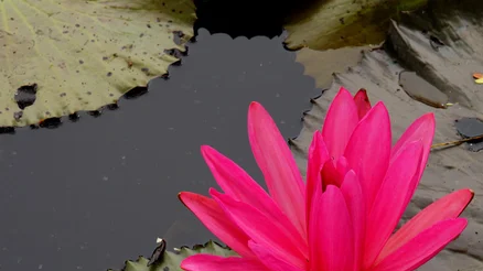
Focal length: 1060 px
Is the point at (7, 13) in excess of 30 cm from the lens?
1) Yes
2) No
1
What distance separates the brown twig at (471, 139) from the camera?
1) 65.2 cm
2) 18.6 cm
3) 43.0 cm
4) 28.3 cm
1
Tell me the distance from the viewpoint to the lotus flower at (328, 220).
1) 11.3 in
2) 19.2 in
2
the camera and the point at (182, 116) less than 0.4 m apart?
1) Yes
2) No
2
